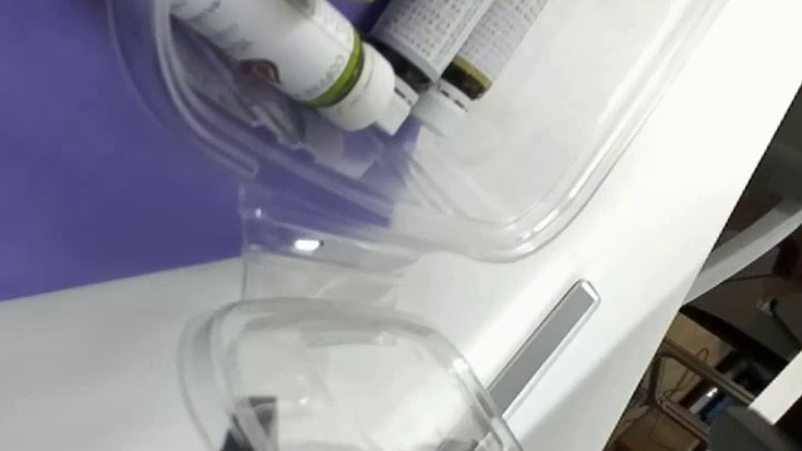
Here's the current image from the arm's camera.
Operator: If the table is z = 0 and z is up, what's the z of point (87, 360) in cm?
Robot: It's 0.0cm up.
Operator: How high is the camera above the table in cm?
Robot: The camera is at 17.6cm.
